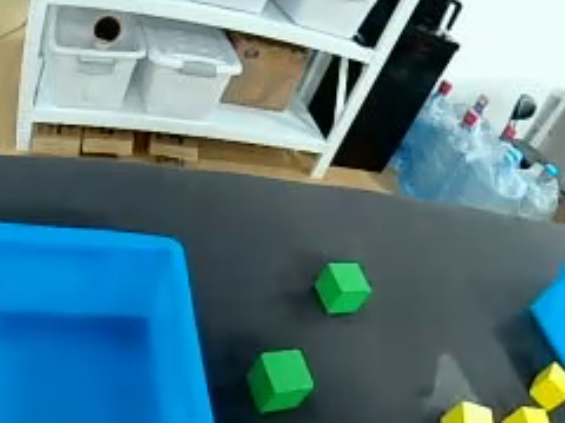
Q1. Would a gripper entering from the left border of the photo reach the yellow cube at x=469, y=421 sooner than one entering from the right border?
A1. no

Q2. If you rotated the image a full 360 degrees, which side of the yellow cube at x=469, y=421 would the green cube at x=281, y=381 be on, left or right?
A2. left

